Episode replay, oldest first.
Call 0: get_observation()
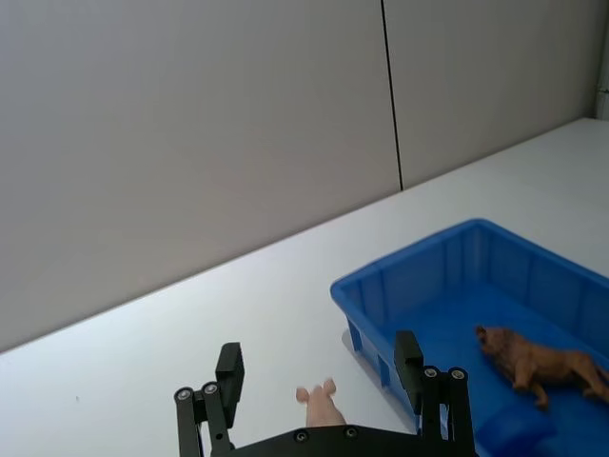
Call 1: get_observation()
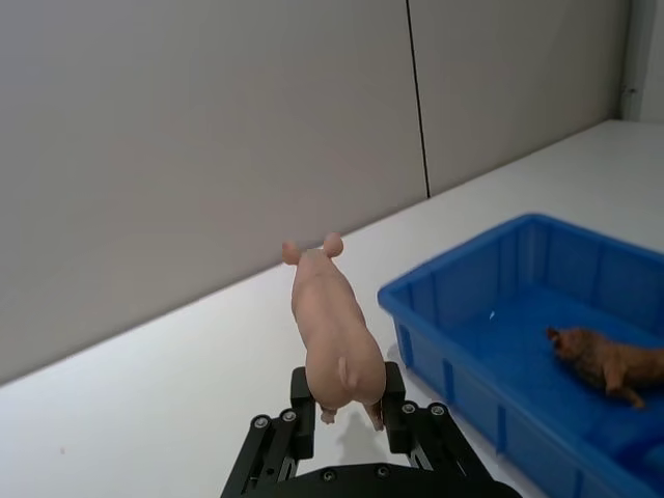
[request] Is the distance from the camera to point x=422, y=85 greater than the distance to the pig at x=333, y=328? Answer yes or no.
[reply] Yes
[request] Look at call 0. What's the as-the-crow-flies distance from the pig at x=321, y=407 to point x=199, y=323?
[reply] 8.7 inches
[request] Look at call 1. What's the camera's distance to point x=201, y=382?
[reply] 14.3 inches
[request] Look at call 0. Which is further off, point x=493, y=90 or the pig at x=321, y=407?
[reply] Point x=493, y=90
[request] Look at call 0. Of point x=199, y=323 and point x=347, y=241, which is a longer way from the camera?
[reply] Point x=347, y=241
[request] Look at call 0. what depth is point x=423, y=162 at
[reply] 25.0 inches
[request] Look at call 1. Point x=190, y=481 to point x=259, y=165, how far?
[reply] 12.8 inches
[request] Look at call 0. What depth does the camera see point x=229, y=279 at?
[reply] 19.7 inches
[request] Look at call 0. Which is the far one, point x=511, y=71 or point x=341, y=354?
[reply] Point x=511, y=71
